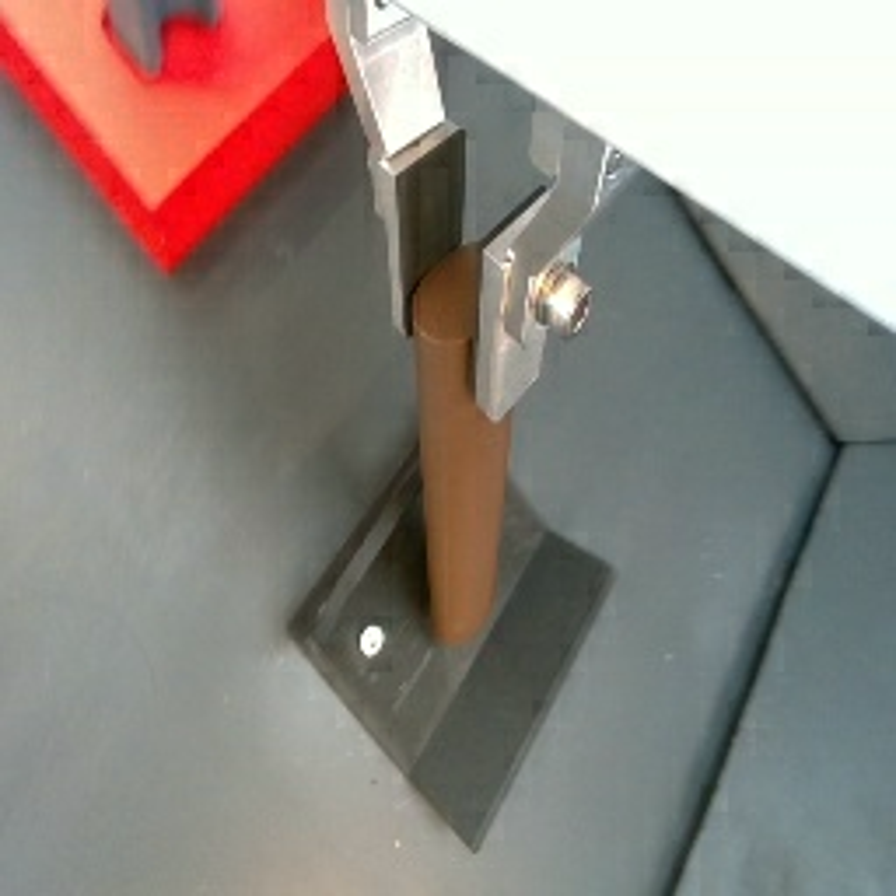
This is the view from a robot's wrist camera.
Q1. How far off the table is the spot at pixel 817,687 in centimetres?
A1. 2.9 centimetres

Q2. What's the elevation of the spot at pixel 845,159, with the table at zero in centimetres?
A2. 23.4 centimetres

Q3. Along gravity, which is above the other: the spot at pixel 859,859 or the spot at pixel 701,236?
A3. the spot at pixel 859,859

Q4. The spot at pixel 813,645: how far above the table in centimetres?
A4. 2.4 centimetres

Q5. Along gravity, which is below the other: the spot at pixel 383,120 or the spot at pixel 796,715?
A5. the spot at pixel 796,715

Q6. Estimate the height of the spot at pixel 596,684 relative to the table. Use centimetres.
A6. 0.0 centimetres

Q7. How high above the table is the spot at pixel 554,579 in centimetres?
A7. 2.0 centimetres

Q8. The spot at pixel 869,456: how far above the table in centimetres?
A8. 2.0 centimetres

